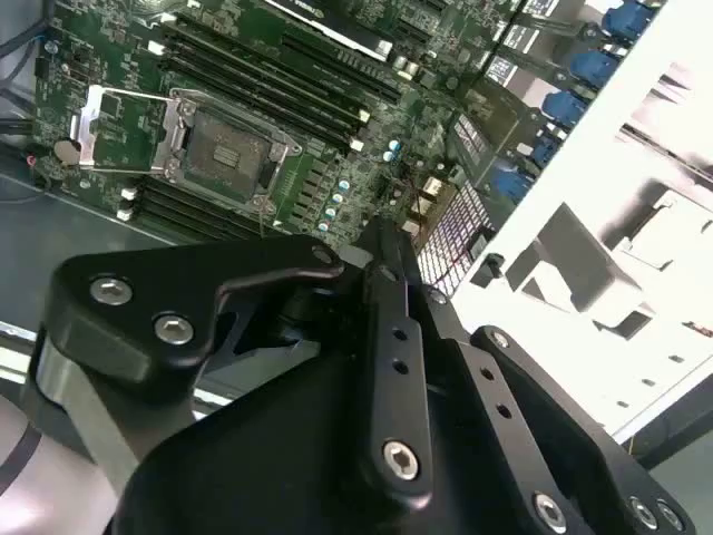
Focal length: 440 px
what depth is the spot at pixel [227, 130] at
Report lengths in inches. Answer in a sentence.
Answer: Along the camera's viewing axis, the spot at pixel [227, 130] is 13.0 inches out.
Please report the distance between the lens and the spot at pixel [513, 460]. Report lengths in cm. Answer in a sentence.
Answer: Along the camera's viewing axis, the spot at pixel [513, 460] is 7.1 centimeters out.
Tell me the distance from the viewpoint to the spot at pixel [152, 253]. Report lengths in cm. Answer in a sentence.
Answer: The depth of the spot at pixel [152, 253] is 8.5 centimeters.
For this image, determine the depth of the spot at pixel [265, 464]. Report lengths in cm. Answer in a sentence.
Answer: From the lens, the spot at pixel [265, 464] is about 6.2 centimeters away.
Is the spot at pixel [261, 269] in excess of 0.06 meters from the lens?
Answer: yes
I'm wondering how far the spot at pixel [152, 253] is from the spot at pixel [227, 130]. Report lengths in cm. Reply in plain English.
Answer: Straight-line distance, the spot at pixel [227, 130] to the spot at pixel [152, 253]: 27.2 centimeters.
